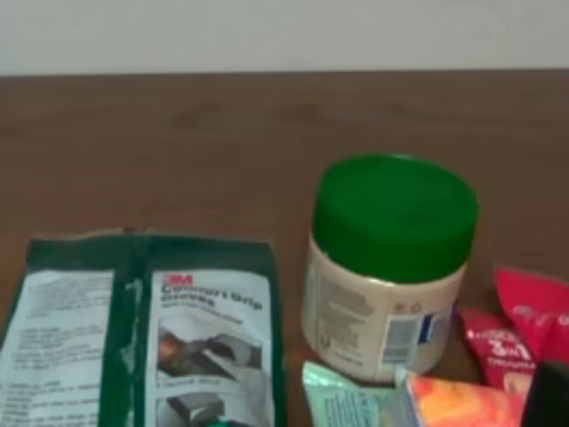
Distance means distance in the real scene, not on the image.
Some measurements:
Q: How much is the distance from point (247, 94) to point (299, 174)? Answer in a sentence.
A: Measured in 3D, the distance from point (247, 94) to point (299, 174) is 12.8 cm.
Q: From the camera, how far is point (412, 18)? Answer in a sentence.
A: The estimated depth of point (412, 18) from the camera is 61.2 cm.
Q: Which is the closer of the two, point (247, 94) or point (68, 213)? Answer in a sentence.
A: Out of point (247, 94) and point (68, 213), closest to the camera is point (68, 213).
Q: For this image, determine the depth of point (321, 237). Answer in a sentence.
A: Point (321, 237) appears at a camera distance of 30.7 cm.
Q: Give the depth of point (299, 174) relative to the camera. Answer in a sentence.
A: Point (299, 174) is at a depth of 48.2 cm.
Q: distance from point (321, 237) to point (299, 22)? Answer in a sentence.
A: Point (321, 237) and point (299, 22) are 33.9 cm apart.
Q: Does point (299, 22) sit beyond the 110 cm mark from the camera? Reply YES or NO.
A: NO
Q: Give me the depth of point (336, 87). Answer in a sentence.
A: The distance between the lens and point (336, 87) is 60.2 cm.
